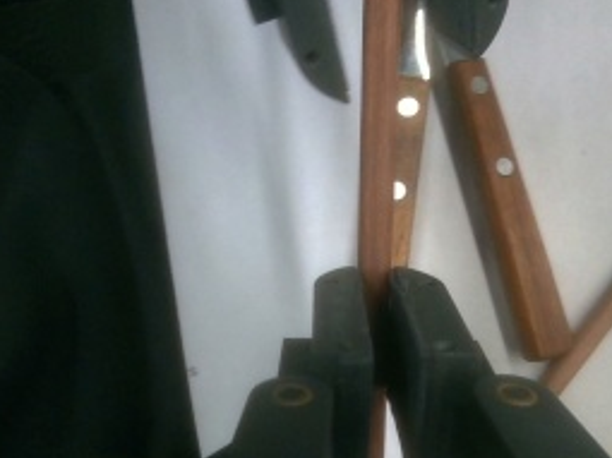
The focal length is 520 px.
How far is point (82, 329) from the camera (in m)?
0.207
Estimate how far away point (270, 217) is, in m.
0.174
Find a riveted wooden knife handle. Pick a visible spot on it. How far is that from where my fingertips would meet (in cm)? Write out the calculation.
Where the fingertips would meet: at (369, 303), depth: about 11.2 cm
Riveted wooden knife handle: at (531, 291), depth: about 16.3 cm
Forward = object depth - fingertip depth = 16.3 - 11.2 = 5.1 cm
Right of the fingertips: about 5.5 cm
Down from the fingertips: about -0.1 cm
Total distance = sqrt(forward^2 + right^2 + down^2) = sqrt(5.1^2 + 5.5^2 + (-0.1)^2) = 7.5 cm
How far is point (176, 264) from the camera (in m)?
0.173
